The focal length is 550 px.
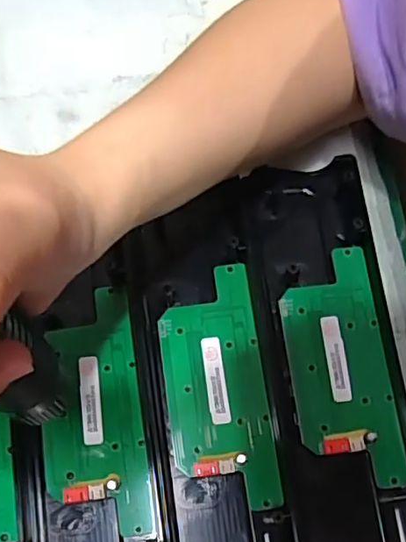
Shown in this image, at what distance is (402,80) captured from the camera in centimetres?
29.8

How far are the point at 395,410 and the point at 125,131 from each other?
0.192 m

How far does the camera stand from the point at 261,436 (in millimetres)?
278

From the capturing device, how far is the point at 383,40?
0.978ft

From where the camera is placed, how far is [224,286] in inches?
12.45

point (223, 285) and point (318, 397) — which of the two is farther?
point (223, 285)

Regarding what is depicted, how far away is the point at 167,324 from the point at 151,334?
1.4 centimetres

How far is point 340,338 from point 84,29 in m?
0.266

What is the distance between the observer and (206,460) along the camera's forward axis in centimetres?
27.1

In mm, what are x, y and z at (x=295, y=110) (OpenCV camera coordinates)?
(45, -73, 290)

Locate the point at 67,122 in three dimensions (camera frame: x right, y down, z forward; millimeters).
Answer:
(-86, -88, 385)

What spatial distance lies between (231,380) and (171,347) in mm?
38

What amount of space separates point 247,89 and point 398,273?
0.144 metres

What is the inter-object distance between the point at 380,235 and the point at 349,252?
3.3cm

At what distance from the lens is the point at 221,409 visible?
0.940 feet

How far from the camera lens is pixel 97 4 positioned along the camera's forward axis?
1.375 feet

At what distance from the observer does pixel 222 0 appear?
1.369 feet

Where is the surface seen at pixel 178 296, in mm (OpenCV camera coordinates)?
(-14, 18, 323)

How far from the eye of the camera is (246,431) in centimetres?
28.0
